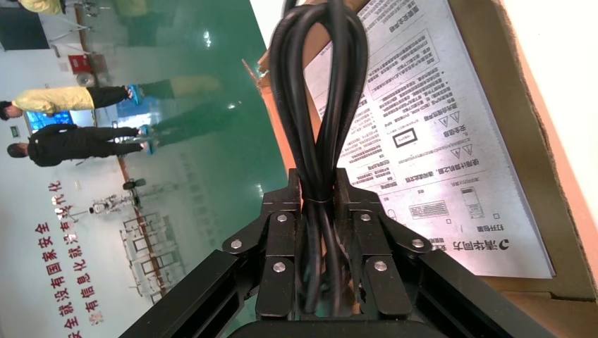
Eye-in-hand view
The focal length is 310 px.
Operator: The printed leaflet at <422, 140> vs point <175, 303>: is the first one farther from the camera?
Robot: yes
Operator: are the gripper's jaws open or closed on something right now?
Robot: they're closed around the black cable.
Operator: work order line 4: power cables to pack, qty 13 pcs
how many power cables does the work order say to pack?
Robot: 13 pcs
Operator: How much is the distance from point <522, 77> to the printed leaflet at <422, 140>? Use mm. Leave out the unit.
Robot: 68
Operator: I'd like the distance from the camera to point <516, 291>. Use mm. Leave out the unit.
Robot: 193
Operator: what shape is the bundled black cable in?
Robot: a long, narrow loop
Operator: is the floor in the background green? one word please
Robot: yes
